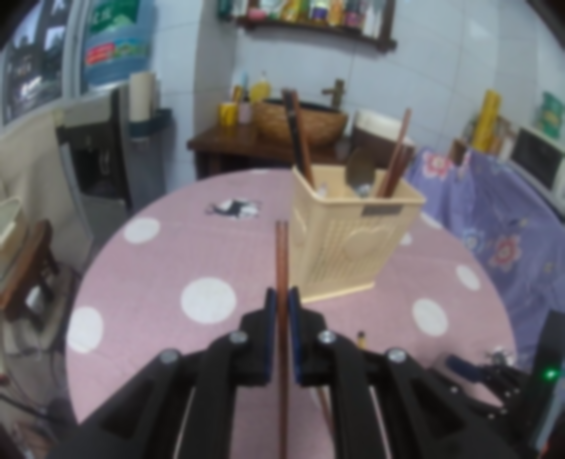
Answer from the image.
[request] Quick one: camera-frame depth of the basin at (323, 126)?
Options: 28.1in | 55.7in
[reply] 28.1in
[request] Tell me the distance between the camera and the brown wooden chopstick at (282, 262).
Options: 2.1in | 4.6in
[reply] 4.6in
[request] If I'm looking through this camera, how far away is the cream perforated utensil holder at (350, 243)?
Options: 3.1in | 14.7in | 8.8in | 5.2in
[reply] 8.8in
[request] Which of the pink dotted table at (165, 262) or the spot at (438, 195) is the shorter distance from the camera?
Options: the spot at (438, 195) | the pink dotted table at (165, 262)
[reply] the pink dotted table at (165, 262)
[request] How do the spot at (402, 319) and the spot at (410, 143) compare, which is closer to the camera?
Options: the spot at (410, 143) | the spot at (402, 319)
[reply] the spot at (402, 319)
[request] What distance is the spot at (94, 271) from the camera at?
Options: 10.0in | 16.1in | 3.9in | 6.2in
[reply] 10.0in
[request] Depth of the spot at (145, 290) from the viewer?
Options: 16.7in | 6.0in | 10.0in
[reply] 10.0in
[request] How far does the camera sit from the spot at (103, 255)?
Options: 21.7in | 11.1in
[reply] 11.1in
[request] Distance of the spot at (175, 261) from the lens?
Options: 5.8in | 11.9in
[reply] 11.9in
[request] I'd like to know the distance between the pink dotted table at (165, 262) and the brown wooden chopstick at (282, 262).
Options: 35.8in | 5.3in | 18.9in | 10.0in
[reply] 10.0in
